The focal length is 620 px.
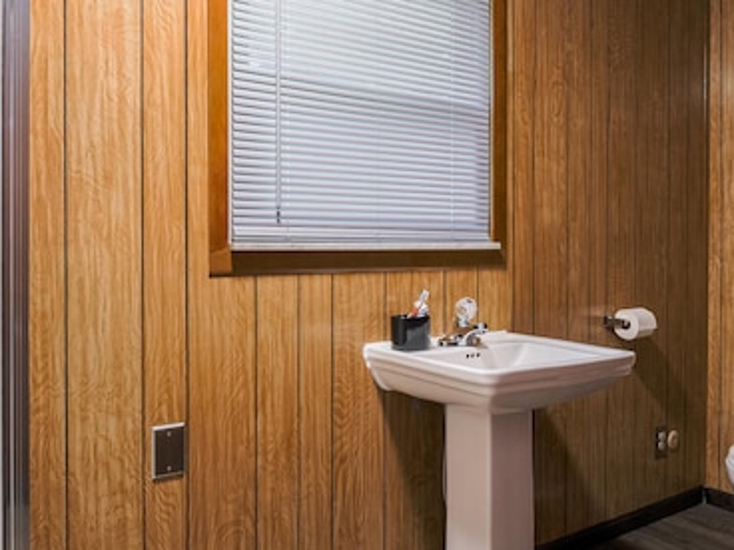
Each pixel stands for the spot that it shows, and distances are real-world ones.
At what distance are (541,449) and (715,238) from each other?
1478 mm

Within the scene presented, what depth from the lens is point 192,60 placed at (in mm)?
1633

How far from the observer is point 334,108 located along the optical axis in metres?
1.88

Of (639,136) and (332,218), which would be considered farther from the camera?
(639,136)

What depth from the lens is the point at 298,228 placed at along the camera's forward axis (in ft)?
6.01

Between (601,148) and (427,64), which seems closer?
(427,64)

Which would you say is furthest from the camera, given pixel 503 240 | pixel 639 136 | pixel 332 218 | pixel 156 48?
pixel 639 136

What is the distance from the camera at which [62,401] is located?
1.48 meters

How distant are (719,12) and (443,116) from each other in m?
1.85

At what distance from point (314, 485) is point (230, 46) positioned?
1.29m

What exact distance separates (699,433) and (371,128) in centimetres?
232

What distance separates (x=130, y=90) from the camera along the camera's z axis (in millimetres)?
1550

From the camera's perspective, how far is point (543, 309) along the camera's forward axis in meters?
2.43

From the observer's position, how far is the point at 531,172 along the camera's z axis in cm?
235

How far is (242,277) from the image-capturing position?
1.74 m

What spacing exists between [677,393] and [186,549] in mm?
2359

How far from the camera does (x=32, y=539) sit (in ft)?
4.80

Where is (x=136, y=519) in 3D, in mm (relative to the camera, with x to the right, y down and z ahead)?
(-586, 618, 1595)

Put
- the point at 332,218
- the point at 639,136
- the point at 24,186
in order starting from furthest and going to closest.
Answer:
the point at 639,136 > the point at 332,218 > the point at 24,186

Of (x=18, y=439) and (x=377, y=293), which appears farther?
(x=377, y=293)

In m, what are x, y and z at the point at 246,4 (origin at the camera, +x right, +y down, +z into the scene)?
(-0.34, -0.76, 1.72)

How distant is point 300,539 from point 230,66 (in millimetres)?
1373

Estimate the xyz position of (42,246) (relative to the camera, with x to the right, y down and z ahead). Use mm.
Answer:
(-760, -69, 1446)
